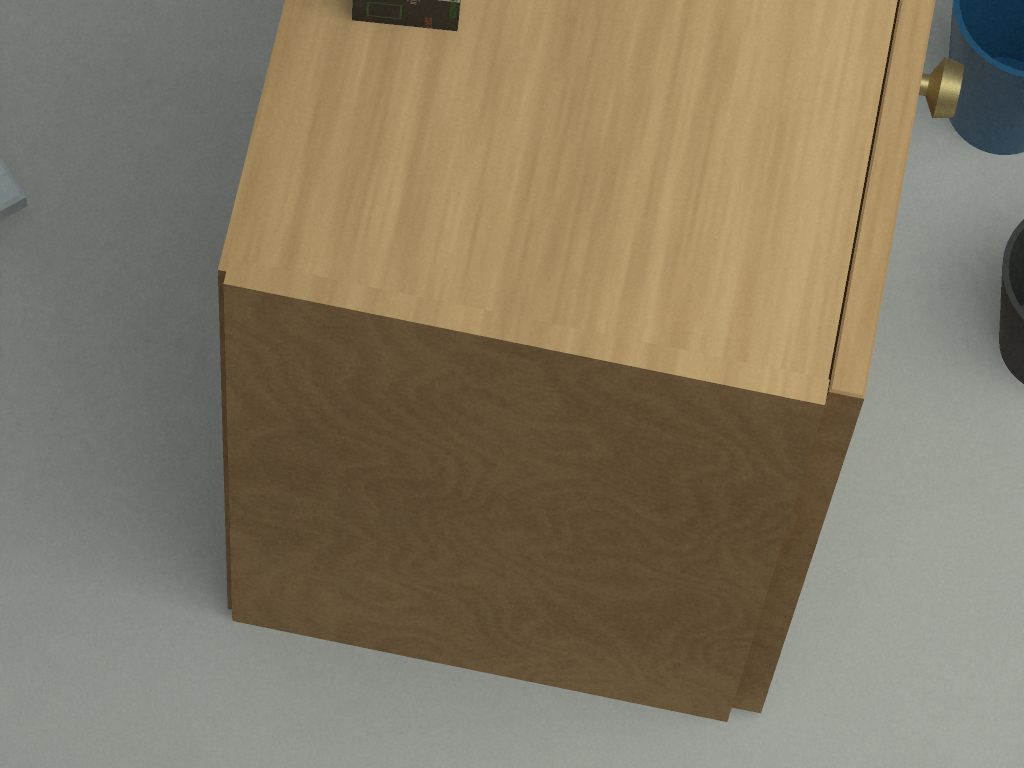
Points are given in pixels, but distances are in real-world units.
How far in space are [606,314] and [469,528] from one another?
0.676 ft

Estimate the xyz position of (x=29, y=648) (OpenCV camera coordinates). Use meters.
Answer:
(-0.224, 0.123, 1.956)

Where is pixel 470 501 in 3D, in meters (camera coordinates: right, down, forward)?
(-0.017, 0.049, 1.773)

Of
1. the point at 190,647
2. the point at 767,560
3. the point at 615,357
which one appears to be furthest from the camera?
the point at 190,647

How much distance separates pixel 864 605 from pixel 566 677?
15.0 centimetres

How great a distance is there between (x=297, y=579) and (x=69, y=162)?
10.95 inches

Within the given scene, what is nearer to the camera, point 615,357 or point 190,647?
point 615,357

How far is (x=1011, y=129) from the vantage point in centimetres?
204.9

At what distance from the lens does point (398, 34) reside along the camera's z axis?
166.7cm

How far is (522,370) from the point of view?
1.64 m

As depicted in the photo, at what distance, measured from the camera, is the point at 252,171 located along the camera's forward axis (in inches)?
64.55

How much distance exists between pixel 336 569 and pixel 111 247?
0.25 meters

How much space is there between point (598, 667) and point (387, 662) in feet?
0.34

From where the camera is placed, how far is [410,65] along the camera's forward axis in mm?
1662

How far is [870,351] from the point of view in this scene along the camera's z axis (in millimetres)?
1623

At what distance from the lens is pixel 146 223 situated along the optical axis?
80.52 inches

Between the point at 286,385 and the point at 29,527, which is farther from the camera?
the point at 29,527

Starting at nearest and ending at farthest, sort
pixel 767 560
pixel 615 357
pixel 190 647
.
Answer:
pixel 615 357 → pixel 767 560 → pixel 190 647

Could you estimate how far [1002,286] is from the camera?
1.98 metres

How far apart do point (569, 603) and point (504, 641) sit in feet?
0.23

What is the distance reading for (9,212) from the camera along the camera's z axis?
2.04 metres

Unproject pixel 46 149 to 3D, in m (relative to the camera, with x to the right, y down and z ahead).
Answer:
(-0.228, -0.115, 2.058)
